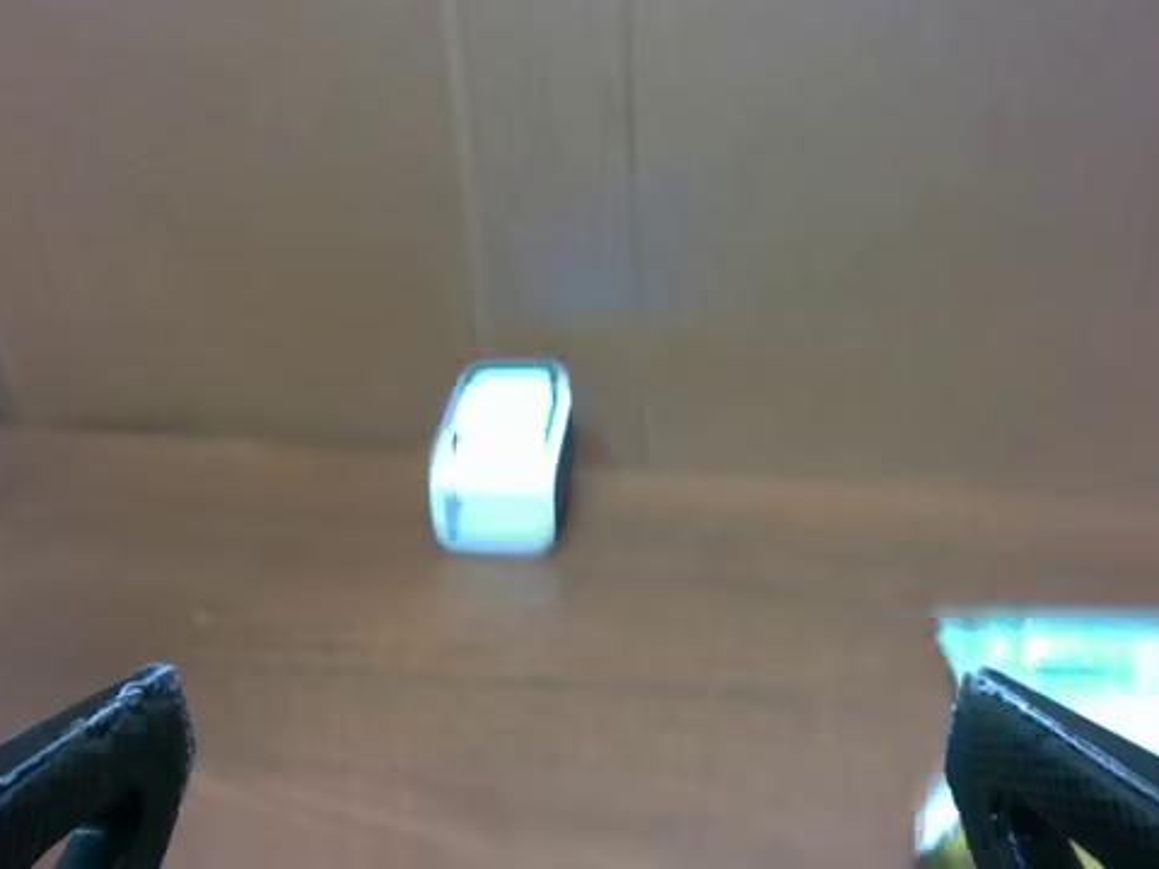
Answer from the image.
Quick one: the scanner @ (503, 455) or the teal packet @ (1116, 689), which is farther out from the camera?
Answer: scanner
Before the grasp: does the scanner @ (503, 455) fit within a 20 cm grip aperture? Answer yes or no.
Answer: Yes
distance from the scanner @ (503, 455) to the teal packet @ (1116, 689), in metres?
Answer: 0.36
